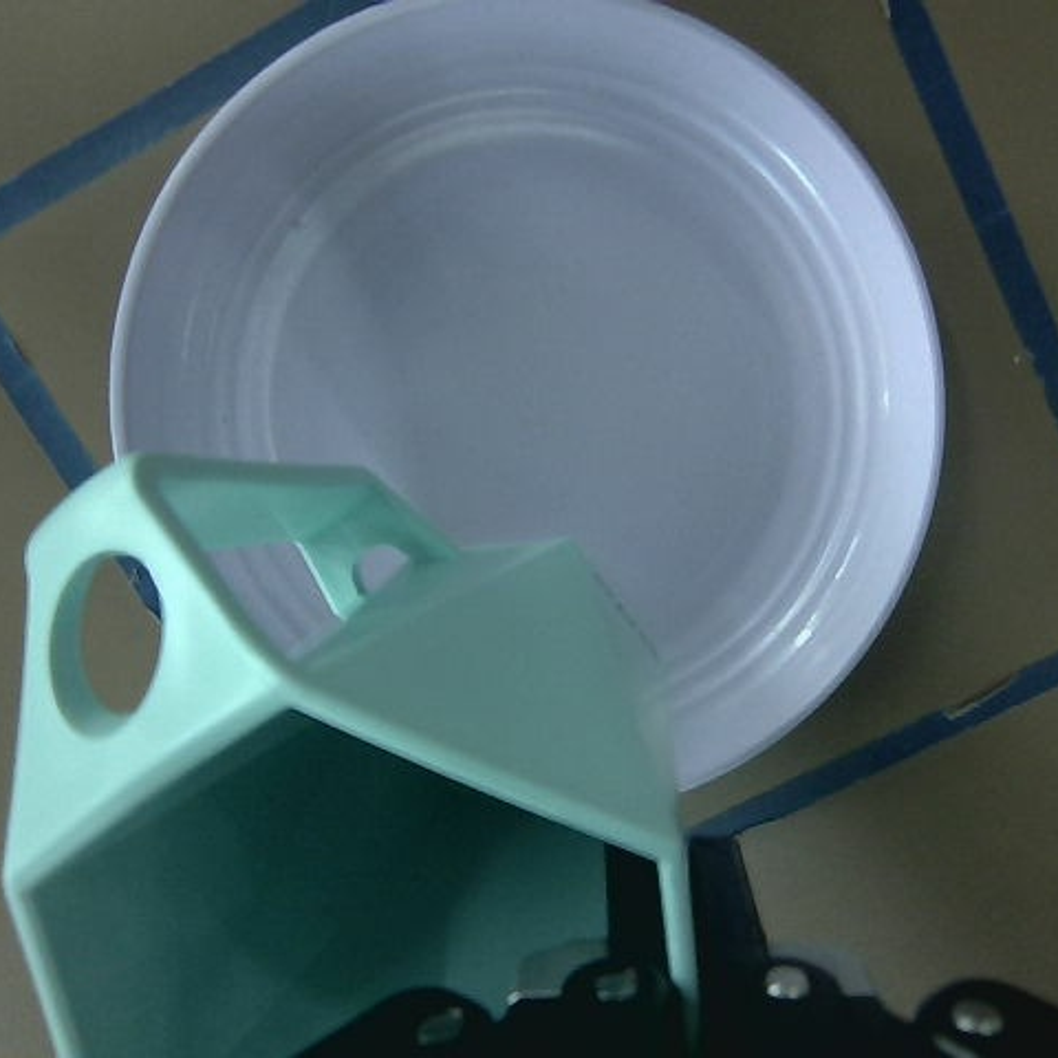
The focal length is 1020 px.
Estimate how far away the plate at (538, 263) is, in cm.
23.8
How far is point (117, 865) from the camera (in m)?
0.137
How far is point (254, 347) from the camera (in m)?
0.257
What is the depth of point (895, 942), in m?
0.311
